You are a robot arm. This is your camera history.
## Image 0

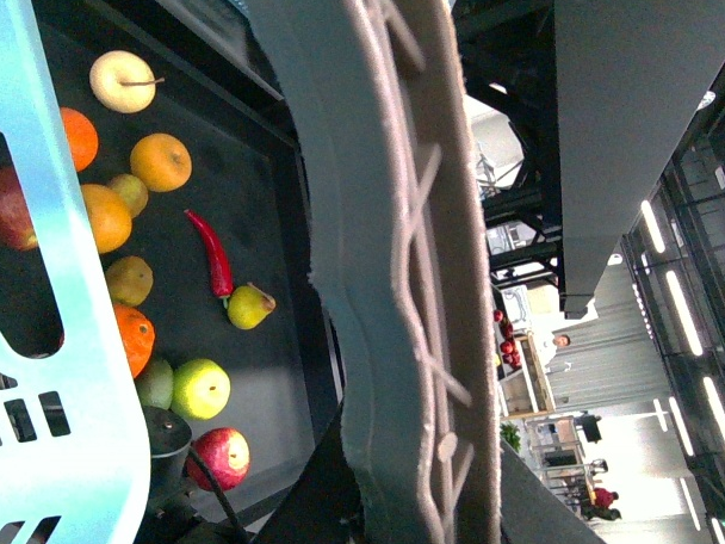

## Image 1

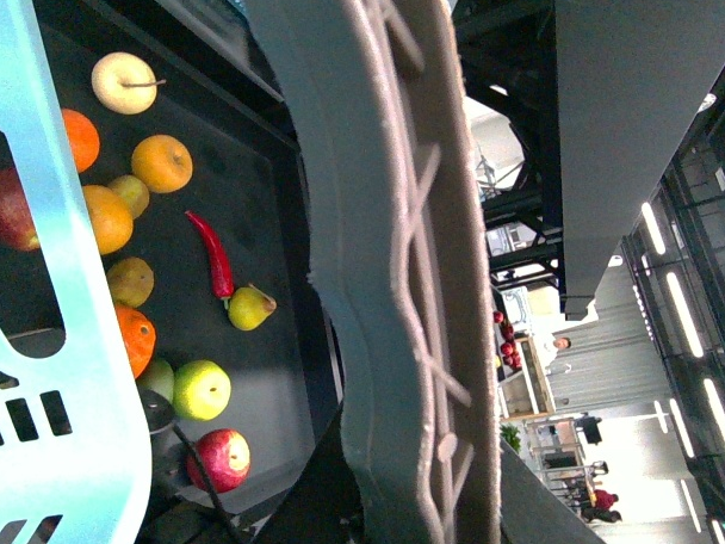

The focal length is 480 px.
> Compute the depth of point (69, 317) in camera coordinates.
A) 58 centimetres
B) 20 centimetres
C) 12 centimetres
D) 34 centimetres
B)
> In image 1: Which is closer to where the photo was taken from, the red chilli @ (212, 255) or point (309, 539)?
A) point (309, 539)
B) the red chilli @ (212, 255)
A)
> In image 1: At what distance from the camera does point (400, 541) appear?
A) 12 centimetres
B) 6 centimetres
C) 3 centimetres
B)
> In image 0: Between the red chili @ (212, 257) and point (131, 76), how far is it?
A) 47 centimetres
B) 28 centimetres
B)
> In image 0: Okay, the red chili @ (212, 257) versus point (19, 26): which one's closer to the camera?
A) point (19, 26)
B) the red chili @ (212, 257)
A)
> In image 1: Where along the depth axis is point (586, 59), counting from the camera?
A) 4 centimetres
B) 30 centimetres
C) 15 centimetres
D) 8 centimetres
B)
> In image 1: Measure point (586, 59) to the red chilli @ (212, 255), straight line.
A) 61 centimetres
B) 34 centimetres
A)
